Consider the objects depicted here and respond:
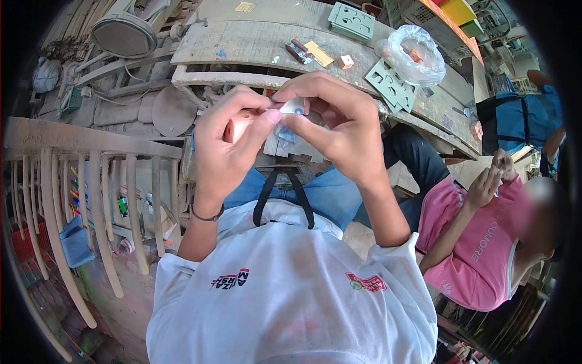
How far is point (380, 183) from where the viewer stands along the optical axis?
0.174m

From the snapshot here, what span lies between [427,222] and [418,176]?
205 millimetres

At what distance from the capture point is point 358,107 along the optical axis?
0.419 ft

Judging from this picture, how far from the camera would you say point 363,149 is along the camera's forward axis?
14.8 cm

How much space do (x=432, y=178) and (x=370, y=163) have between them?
65.5 cm

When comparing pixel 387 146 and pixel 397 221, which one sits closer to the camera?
pixel 397 221

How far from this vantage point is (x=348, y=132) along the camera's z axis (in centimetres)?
14.5

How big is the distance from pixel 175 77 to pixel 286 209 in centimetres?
51.8

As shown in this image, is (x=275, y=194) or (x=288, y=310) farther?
(x=275, y=194)

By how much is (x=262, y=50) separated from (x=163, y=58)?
1.631ft

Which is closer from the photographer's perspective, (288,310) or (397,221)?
(288,310)

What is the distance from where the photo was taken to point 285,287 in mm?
196

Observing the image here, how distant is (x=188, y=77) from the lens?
1.416 feet

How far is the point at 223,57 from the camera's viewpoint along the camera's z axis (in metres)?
0.412

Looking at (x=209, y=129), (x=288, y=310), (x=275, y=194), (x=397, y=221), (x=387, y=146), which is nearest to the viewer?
(x=209, y=129)

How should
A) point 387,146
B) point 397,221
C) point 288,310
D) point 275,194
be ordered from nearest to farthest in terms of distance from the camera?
point 288,310 → point 397,221 → point 275,194 → point 387,146

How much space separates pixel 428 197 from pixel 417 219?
0.095 metres

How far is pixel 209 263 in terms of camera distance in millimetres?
263

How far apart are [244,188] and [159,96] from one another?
35.55 inches

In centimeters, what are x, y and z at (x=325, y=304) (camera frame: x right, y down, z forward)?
(4.3, 12.9, 17.3)

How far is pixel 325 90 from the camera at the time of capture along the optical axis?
12.7 centimetres

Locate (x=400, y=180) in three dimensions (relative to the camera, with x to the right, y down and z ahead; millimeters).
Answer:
(802, -47, 1151)

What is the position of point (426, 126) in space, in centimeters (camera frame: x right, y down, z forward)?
(49.6, -21.4, 50.1)
